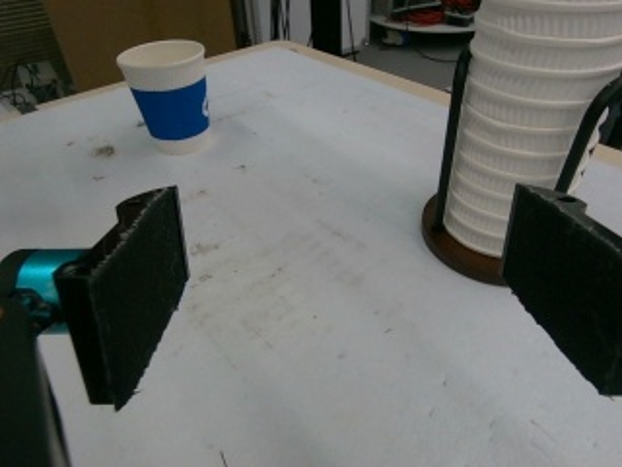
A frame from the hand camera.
Input: What's the camera depth reading for the cup located at [181, 84]?
Output: 0.381 m.
Input: What's the overall length of the cup located at [181, 84]?
Output: 0.112 m.
Input: Teleop here, how wide is the cup located at [181, 84] so I can set the jaws?
Output: 0.064 m.
